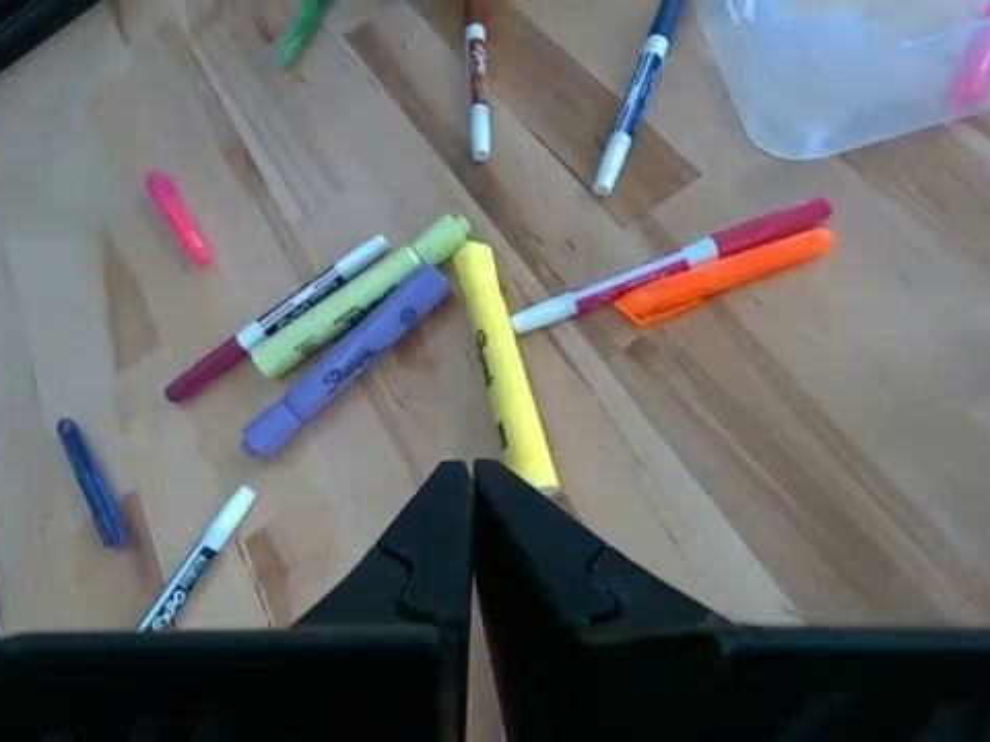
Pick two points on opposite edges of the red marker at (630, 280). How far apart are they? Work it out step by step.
Real size ≈ 13.6 cm
Edges: (512, 325), (831, 205)
Apparent size = √((831 − 512)² + (325 − 205)²) = 341 px
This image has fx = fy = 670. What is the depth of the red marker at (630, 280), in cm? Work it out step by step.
Depth = focal length × real size ÷ apparent size = 670 × 13.6 ÷ 341 = 26.7 cm
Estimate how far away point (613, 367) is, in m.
0.28
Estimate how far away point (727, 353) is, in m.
0.27
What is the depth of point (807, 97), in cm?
25.7
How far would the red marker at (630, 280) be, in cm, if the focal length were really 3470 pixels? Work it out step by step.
Depth = focal length × real size ÷ apparent size = 3470 × 13.6 ÷ 341 = 138.4 cm
